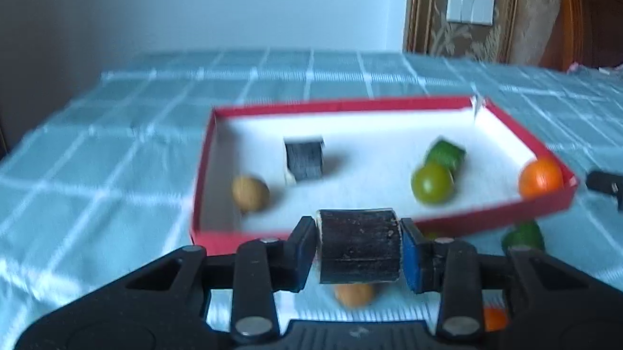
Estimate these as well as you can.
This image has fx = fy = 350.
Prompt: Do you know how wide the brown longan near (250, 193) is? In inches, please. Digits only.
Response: 1.1

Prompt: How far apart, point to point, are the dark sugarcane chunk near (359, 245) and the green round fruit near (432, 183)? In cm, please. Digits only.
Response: 14.7

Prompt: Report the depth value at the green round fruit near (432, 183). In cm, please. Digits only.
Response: 26.2

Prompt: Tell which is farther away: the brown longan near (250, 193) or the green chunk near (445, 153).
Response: green chunk

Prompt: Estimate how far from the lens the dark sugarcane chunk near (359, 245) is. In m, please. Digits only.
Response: 0.125

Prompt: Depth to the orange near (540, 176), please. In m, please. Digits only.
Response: 0.265

